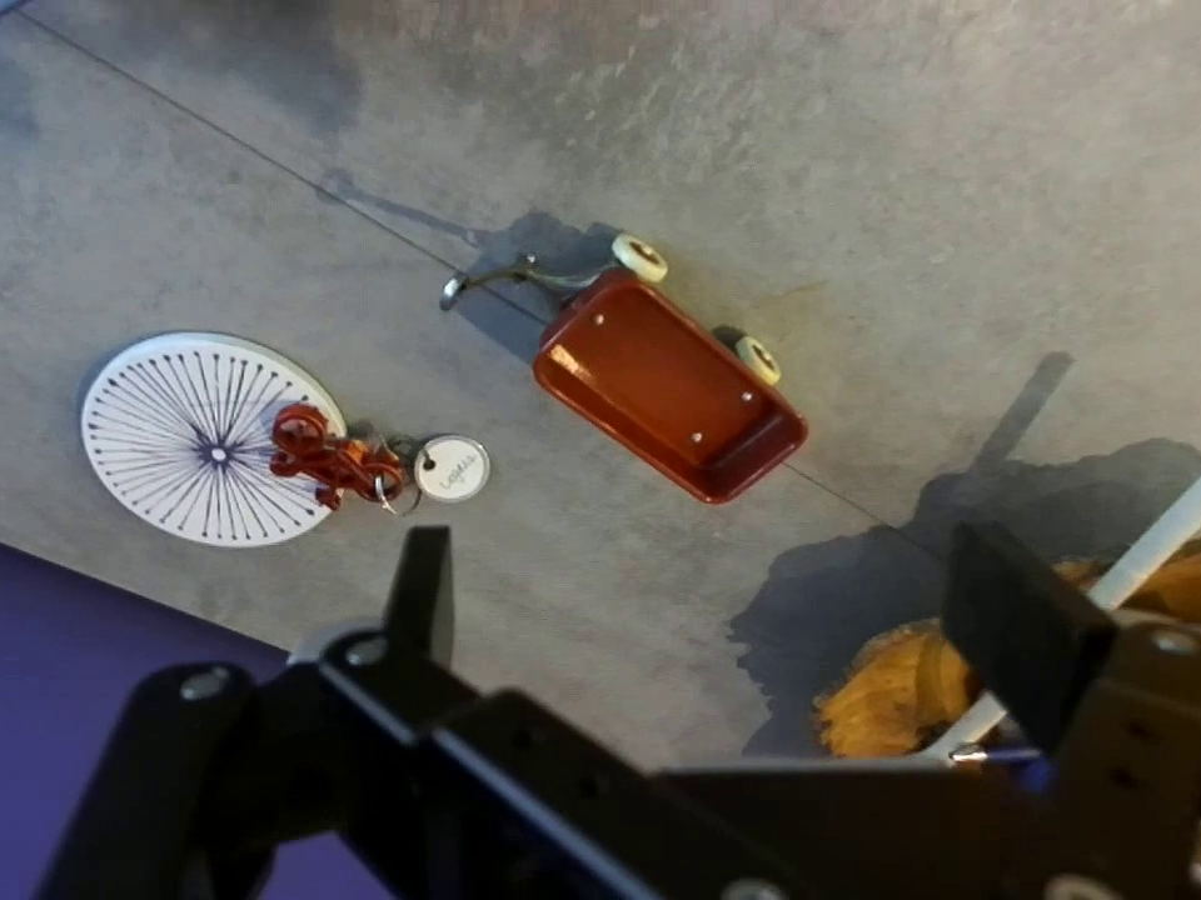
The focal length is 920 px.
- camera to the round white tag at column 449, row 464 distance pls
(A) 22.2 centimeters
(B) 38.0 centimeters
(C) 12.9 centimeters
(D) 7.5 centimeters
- B
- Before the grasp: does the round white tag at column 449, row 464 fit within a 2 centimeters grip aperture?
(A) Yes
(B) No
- B
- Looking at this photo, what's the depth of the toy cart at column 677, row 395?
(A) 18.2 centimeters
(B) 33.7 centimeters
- B
